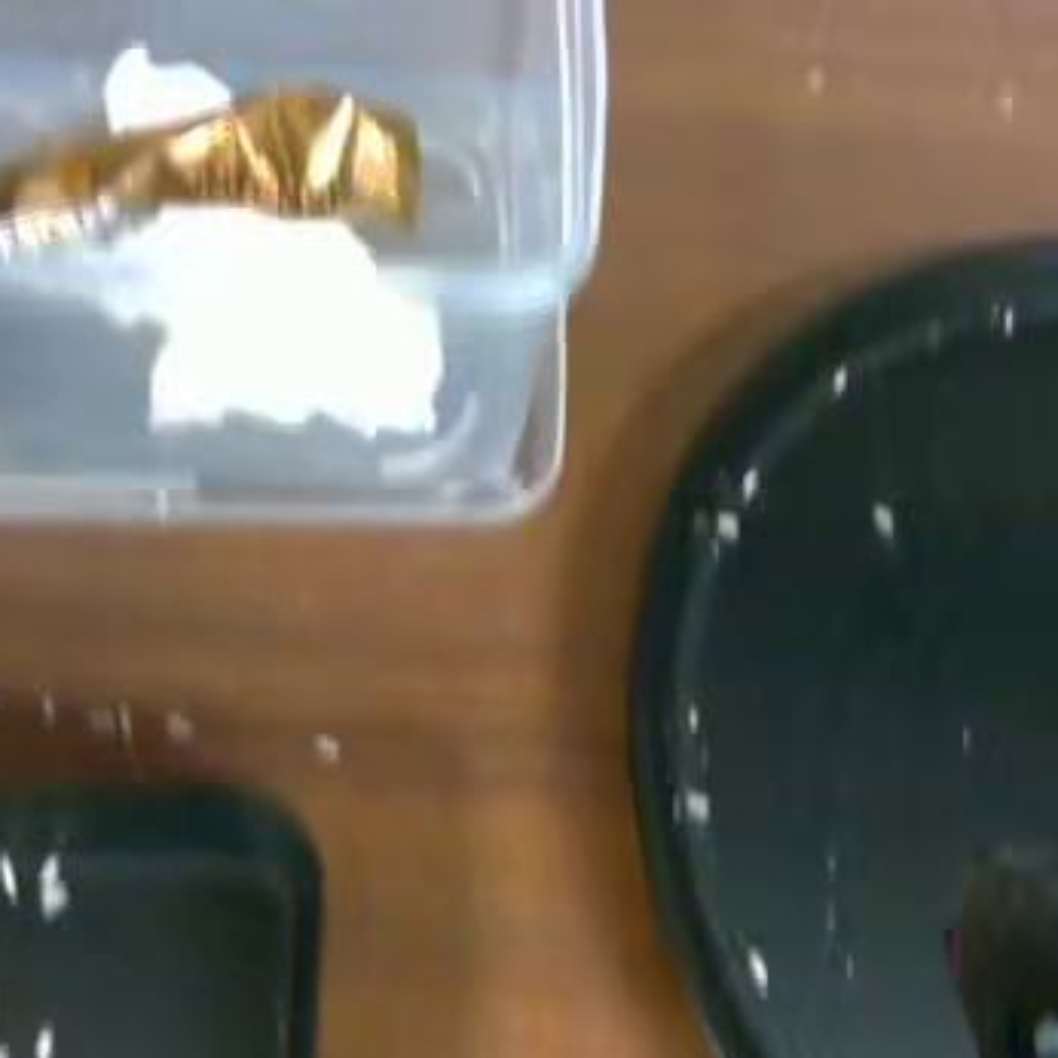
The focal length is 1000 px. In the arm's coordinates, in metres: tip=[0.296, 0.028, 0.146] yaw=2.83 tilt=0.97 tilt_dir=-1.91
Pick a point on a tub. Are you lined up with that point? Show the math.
Tub: pixel (536, 365)
Where the gripper would land if lowered straight down: (446, 1028)
Error right in the picture ≈ 0.024 m
Error up in the picture ≈ 0.186 m
Picture right, in the arm's axes = (cos(yaw), sin(yaw)) = (cos(2.83), sin(2.83)) = (-0.952, 0.307)
Picture up, in the arm's axes = (-sin(yaw), cos(yaw)) = (-0.307, -0.952)
Move = error right · picture right + error up · picture up = 0.024 · (-0.952, 0.307) + 0.186 · (-0.307, -0.952) = (-0.080, -0.170) m
New position = tip + move = (0.296, 0.028) + (-0.080, -0.170) = (0.216, -0.142) m
Length of the move = √((-0.080)² + (-0.170)²) = 0.188 m
Lined up (within 0.02 m)? 0.188 ≥ 0.02, so no
